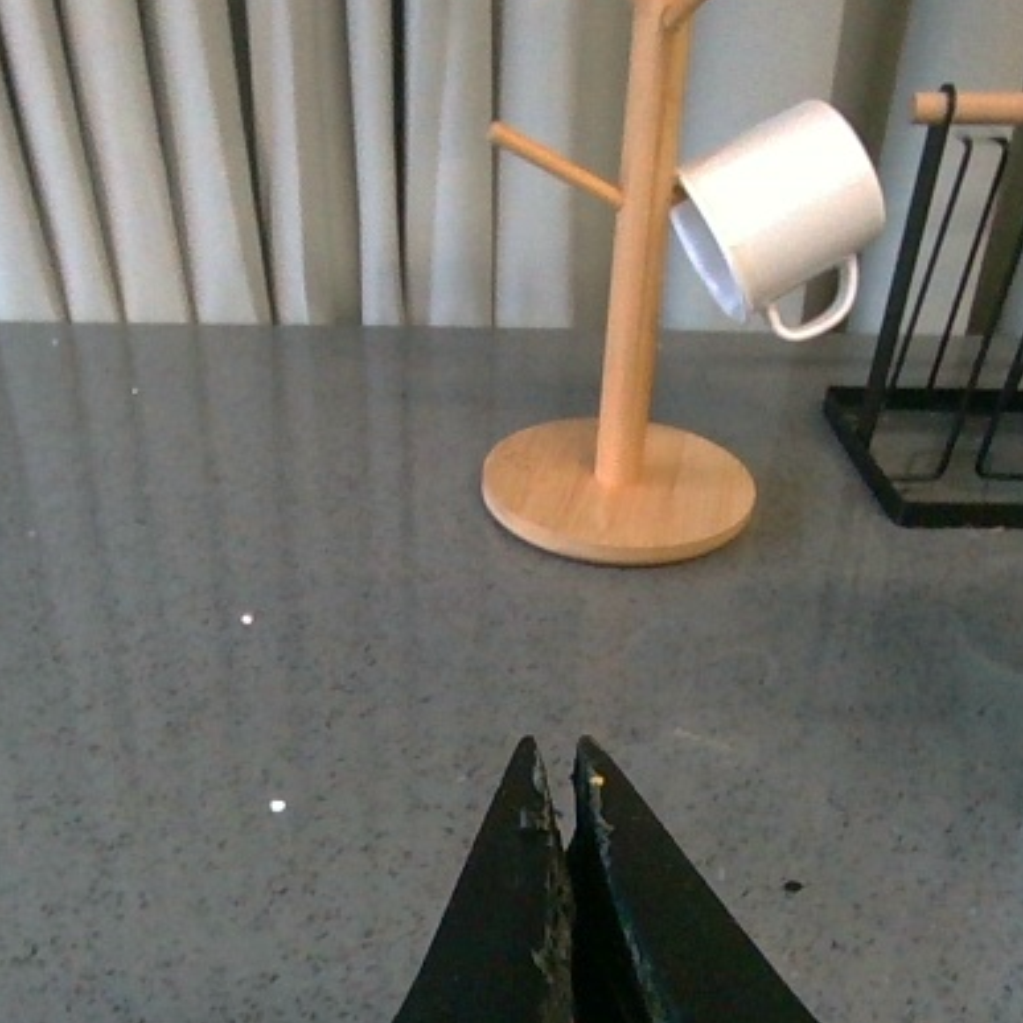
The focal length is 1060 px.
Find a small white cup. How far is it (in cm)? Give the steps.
Location: (781, 207)
Opposite edges: (702, 278), (875, 178)
Span in the image = sqrt((875 - 702)^2 + (278 - 178)^2) = 200 px
Physical span ≈ 8.3 cm
Depth = focal length * physical span / span in the image = 1060 * 8.3 / 200 = 44.0 cm
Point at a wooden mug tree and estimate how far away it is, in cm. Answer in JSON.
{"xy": [635, 278], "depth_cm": 43.4}
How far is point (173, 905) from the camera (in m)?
0.30
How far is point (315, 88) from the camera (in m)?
0.62
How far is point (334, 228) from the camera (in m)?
0.67
